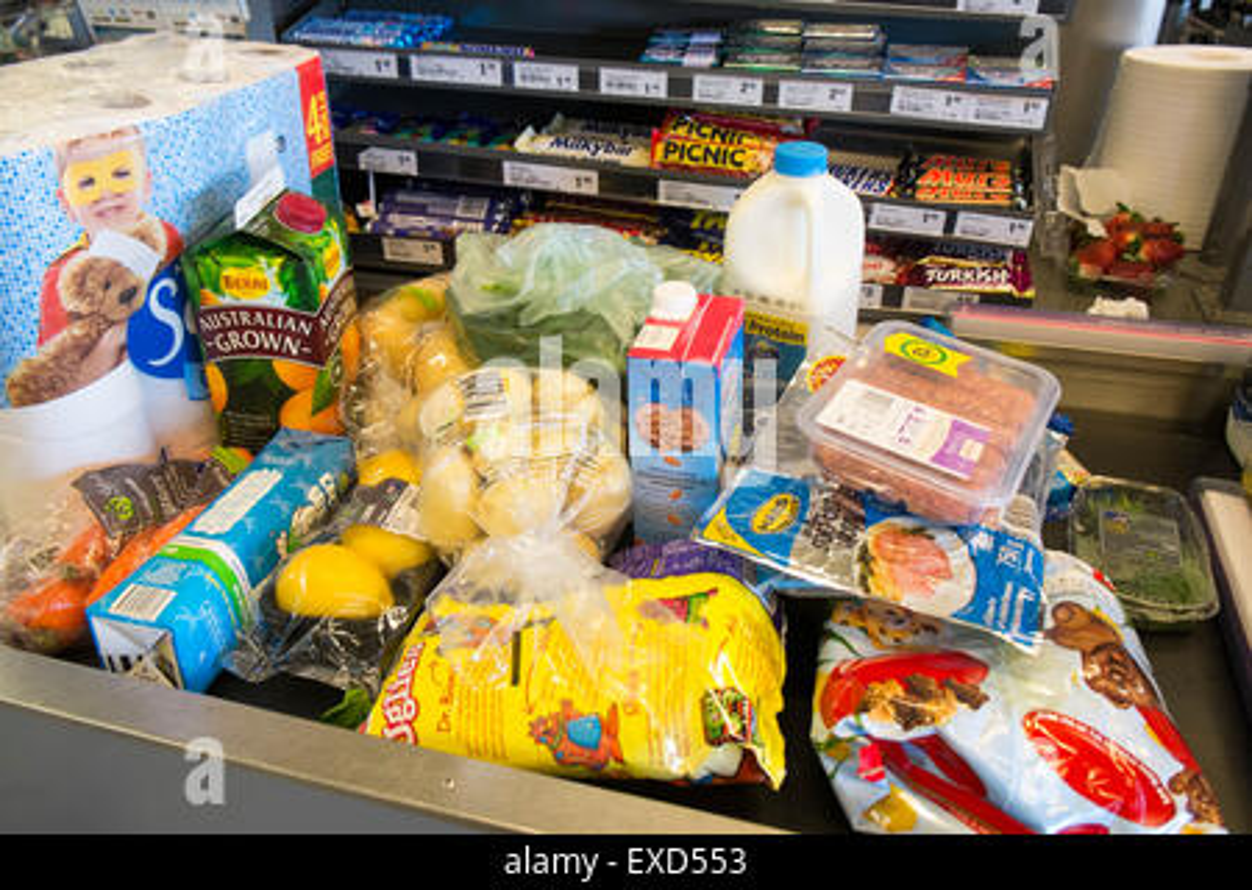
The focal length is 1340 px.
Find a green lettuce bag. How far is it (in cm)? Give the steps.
Position in the image: (560, 290)
Endpoints: (449, 301), (719, 279)
Apparent size = sqrt((719 - 449)^2 + (301 - 279)^2) = 271 px
Real size ≈ 21.4 cm
Depth = focal length * real size / apparent size = 1340 * 21.4 / 271 = 105.8 cm
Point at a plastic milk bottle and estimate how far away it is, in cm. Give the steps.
Position in the image: (794, 260)
Endpoints: (774, 396), (811, 143)
Apparent size = sqrt((811 - 774)^2 + (396 - 143)^2) = 256 px
Real size ≈ 19.4 cm
Depth = focal length * real size / apparent size = 1340 * 19.4 / 256 = 101.5 cm
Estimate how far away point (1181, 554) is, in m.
0.986
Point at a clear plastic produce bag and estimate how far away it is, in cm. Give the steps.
Position in the image: (346, 588)
Endpoints: (265, 680), (418, 468)
Apparent size = sqrt((418 - 265)^2 + (680 - 468)^2) = 261 px
Real size ≈ 17.7 cm
Depth = focal length * real size / apparent size = 1340 * 17.7 / 261 = 90.9 cm
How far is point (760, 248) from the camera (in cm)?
102.6
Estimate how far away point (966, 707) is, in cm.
79.8
